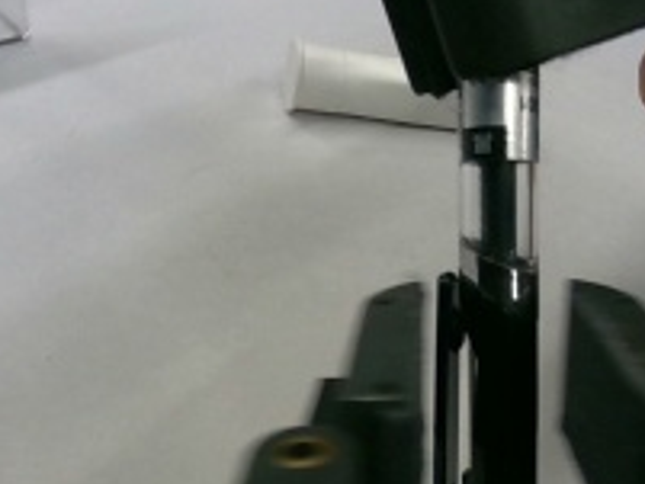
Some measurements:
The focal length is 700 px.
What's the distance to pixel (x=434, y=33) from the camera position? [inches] 4.0 inches
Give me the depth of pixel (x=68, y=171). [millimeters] 233 millimeters
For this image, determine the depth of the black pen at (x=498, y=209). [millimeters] 92 millimeters
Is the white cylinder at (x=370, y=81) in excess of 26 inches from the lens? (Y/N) N
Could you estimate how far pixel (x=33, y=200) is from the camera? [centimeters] 22.1 centimeters
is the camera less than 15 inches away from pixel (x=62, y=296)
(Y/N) Y
